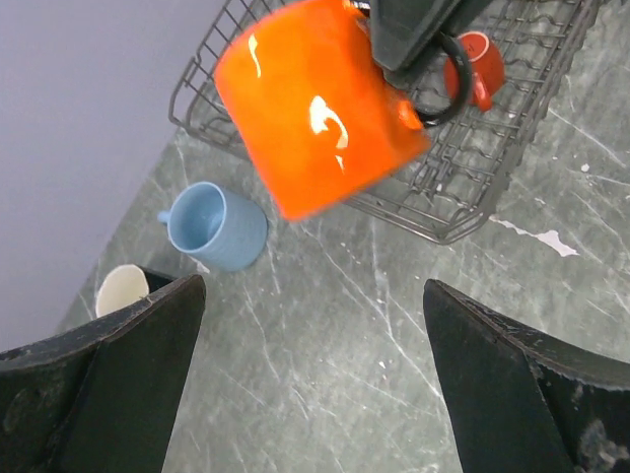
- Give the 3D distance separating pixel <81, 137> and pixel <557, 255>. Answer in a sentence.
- As the crow flies, pixel <81, 137> to pixel <557, 255> is 24.1 inches.
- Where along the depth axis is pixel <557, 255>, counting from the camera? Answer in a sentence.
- From the lens, pixel <557, 255> is about 15.0 inches away.
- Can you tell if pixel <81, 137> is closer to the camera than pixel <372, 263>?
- No
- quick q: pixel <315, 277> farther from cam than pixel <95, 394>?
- Yes
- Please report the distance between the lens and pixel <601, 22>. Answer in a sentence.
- The range from the camera to pixel <601, 22> is 16.7 inches.
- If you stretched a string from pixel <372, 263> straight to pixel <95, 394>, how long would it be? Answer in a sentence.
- Measured in 3D, the distance from pixel <372, 263> to pixel <95, 394> is 15.6 inches.
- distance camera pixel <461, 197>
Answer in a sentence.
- Measured from the camera, pixel <461, 197> is 17.2 inches away.
